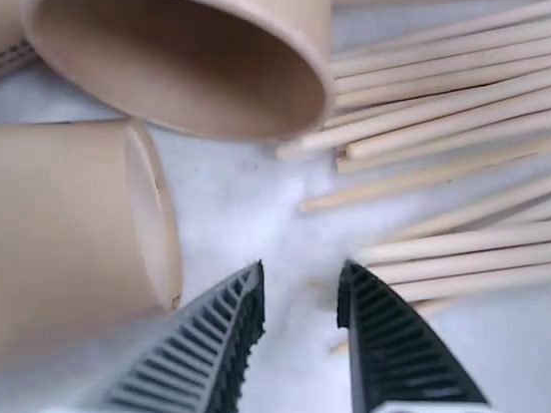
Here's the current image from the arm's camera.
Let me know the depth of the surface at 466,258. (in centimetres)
It's 12.9 centimetres away.
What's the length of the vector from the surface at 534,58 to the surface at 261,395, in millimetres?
Estimated: 130 millimetres.
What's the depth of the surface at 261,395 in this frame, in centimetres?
It's about 13.1 centimetres away.
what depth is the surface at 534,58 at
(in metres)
Maybe 0.136 metres.
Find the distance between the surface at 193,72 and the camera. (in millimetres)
The depth is 144 millimetres.
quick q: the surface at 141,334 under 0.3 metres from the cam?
yep
